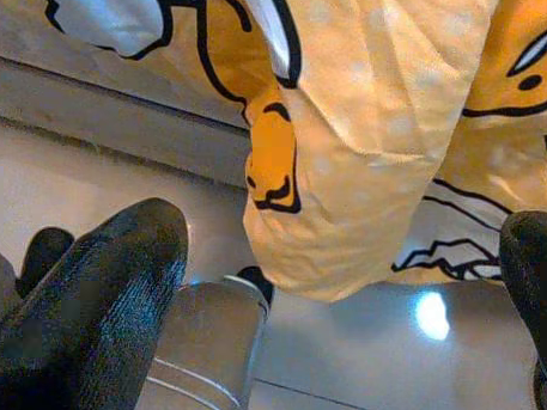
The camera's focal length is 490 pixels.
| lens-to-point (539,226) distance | 9cm. |
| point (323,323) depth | 69cm. |
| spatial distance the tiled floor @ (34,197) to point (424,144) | 65cm. |
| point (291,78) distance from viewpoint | 22cm. |
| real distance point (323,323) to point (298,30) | 55cm. |
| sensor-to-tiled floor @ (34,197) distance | 71cm. |
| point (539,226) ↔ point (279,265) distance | 25cm. |
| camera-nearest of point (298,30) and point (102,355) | Point (102,355). |
